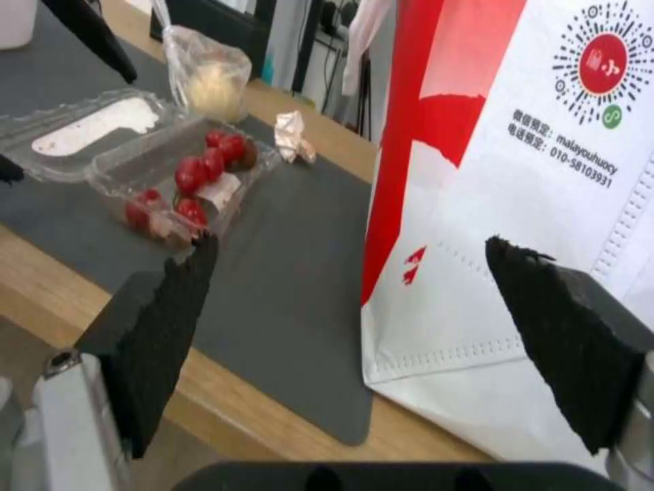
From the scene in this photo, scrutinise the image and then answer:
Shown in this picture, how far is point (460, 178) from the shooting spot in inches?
7.80

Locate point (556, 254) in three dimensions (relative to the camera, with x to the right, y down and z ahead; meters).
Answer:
(0.131, 0.004, 0.187)

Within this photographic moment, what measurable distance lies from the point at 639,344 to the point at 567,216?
0.13 metres

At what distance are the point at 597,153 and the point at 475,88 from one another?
0.07 metres

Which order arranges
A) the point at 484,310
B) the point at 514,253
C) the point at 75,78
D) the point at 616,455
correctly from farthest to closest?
the point at 75,78 > the point at 484,310 > the point at 514,253 > the point at 616,455

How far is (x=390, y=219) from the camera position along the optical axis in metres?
0.24

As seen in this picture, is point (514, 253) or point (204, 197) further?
point (204, 197)

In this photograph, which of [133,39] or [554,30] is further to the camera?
[133,39]

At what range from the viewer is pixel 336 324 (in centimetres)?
28.4

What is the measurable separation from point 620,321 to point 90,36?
250 mm

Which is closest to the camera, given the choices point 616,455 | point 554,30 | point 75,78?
point 616,455

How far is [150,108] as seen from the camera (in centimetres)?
40.0

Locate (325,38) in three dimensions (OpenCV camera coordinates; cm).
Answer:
(-1.2, -84.2, 179.4)

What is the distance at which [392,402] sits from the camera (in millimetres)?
245

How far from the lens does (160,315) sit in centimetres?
8.6

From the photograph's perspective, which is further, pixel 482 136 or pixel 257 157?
pixel 257 157

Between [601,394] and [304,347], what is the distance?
0.19 metres

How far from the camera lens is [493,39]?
0.604 ft

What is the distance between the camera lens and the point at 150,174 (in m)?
0.32

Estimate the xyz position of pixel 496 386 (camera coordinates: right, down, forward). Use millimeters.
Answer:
(109, 68, 211)

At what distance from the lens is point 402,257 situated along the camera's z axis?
0.22 meters

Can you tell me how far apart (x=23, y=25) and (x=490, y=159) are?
0.54m

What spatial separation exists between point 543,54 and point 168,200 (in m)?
0.30
